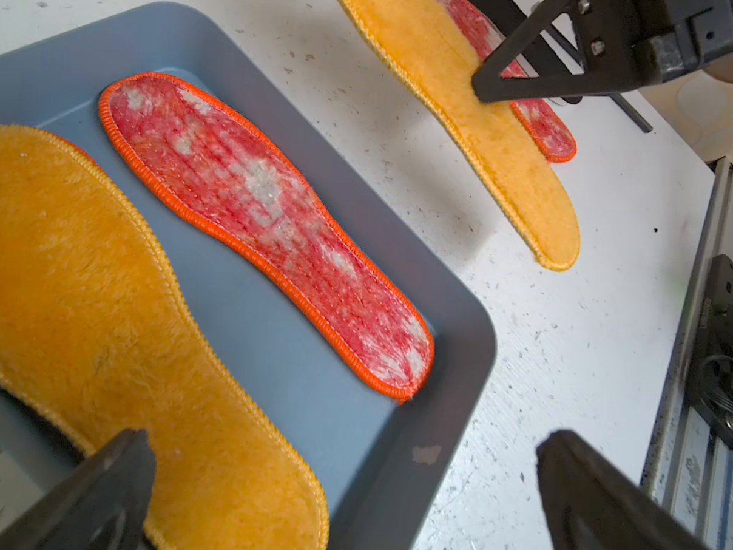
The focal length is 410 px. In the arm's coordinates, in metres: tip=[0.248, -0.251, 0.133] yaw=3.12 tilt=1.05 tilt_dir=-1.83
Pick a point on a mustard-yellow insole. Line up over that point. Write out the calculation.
Mustard-yellow insole: at (405, 22)
Going straight down, the gripper lands at: (256, 461)
Offset right in the picture: about 0.045 m
Offset up in the picture: about 0.204 m
Picture right, in the arm's axes = (cos(yaw), sin(yaw)) = (cos(3.12), sin(3.12)) = (-1.000, 0.022)
Picture up, in the arm's axes = (-sin(yaw), cos(yaw)) = (-0.022, -1.000)
Move = offset right * picture right + offset up * picture up = 0.045 * (-1.000, 0.022) + 0.204 * (-0.022, -1.000) = (-0.049, -0.203) m
Goal = tip + move = (0.248, -0.251) + (-0.049, -0.203) = (0.199, -0.454) m
Distance to move = sqrt((-0.049)^2 + (-0.203)^2) = 0.209 m
Lined up already (within 0.02 m)? 0.209 >= 0.02, so no
